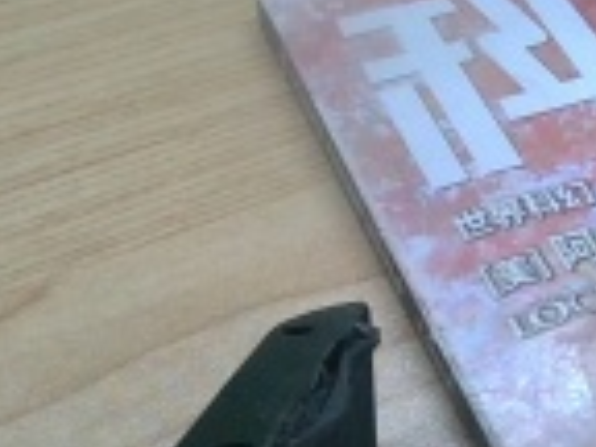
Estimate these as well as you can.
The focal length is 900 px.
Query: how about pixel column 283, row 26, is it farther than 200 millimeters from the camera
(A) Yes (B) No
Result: (B) No
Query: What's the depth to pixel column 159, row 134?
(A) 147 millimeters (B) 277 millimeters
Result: (A) 147 millimeters
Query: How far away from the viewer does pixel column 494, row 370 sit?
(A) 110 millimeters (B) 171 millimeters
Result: (A) 110 millimeters
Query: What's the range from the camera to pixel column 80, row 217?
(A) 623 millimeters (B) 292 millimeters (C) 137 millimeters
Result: (C) 137 millimeters
